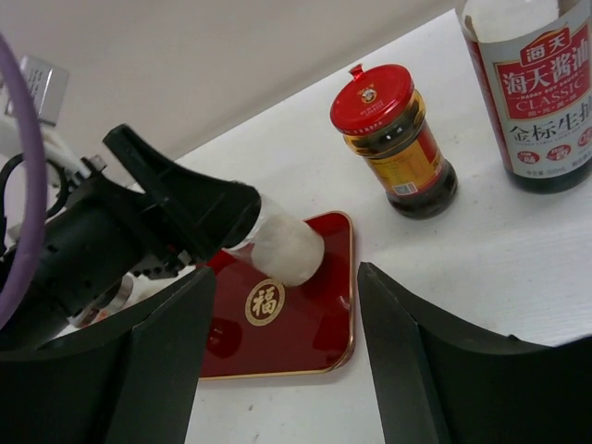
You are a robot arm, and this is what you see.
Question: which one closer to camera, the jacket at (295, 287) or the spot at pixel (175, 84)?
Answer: The camera can't see the jacket from here.

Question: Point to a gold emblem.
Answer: (265, 302)

